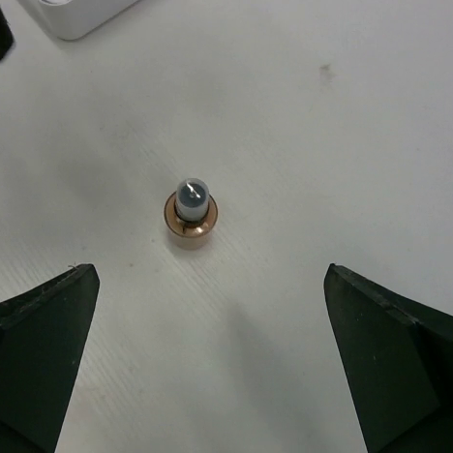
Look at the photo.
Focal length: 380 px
Could you estimate how far the tray seen at x=86, y=17 is from the fingertips of the gripper? Measure in inches.
The gap from the gripper tips to the tray seen at x=86, y=17 is around 10.9 inches.
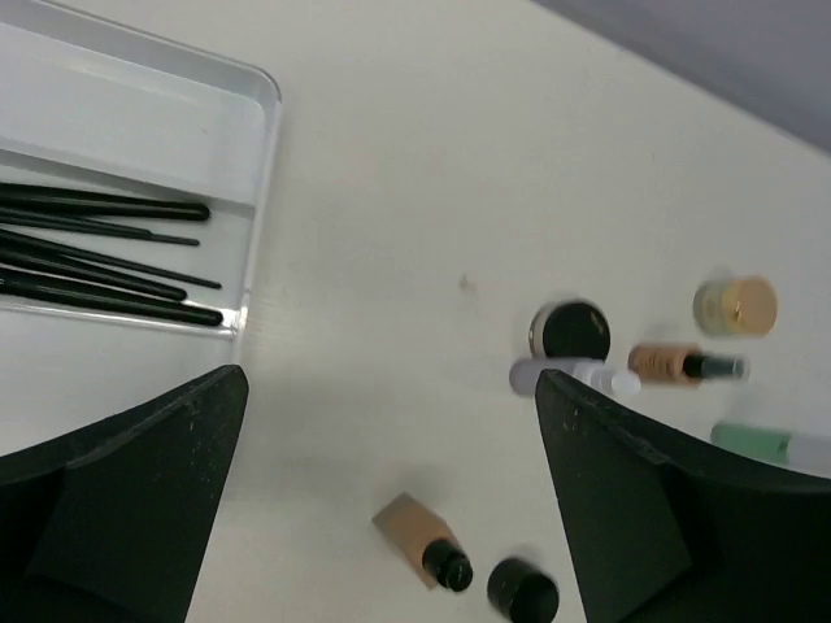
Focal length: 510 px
Could you estimate how far the white ridged tray seen at x=260, y=169 is from the fingertips of the gripper? Measure in inches.
The gap from the gripper tips to the white ridged tray seen at x=260, y=169 is around 9.3 inches.
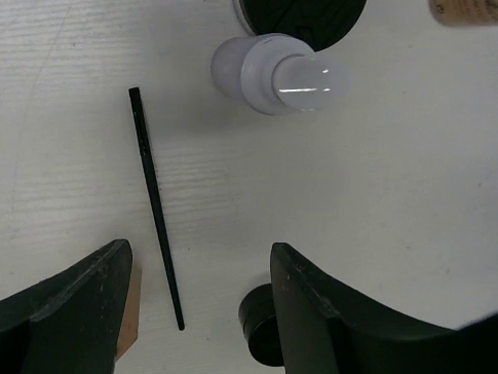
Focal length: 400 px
Could you estimate how far the grey bottle seen at x=281, y=73 is from the fingertips of the gripper? Measure in inches.
The gap from the gripper tips to the grey bottle seen at x=281, y=73 is around 2.7 inches.
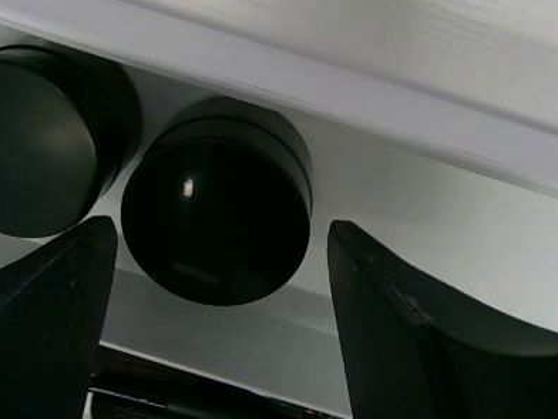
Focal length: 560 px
Could you estimate how far the white tray seen at x=476, y=136 is from the fingertips of the gripper? Measure in inches.
The gap from the gripper tips to the white tray seen at x=476, y=136 is around 2.7 inches.
